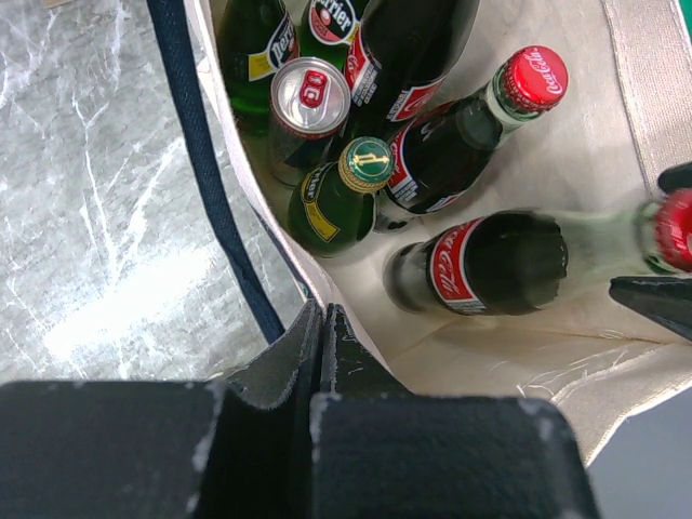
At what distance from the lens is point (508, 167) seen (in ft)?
0.918

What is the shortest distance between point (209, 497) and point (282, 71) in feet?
0.903

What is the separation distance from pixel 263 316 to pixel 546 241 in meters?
0.254

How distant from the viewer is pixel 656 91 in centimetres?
18.3

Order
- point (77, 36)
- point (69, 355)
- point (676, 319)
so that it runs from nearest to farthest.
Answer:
point (676, 319) → point (69, 355) → point (77, 36)

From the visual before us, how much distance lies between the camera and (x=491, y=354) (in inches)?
10.02

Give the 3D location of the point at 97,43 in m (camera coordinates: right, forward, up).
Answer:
(-0.222, 0.376, 0.196)

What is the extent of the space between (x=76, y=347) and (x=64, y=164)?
157 mm

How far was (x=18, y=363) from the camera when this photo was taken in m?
0.342

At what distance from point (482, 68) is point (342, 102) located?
9.3 centimetres

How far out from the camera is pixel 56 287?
0.352m

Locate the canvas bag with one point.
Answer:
(584,120)

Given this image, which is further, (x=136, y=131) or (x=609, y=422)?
(x=136, y=131)

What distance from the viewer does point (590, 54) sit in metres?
0.203

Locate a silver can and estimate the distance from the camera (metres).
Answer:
(308, 96), 0.269 metres

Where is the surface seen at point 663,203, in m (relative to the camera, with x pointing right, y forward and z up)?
(0.107, 0.140, 0.020)

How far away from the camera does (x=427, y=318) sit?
383 millimetres

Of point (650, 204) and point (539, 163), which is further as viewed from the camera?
point (539, 163)

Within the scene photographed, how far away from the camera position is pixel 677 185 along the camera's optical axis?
159mm

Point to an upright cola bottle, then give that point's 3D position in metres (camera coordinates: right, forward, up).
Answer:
(454, 146), at (0.060, 0.231, 0.063)
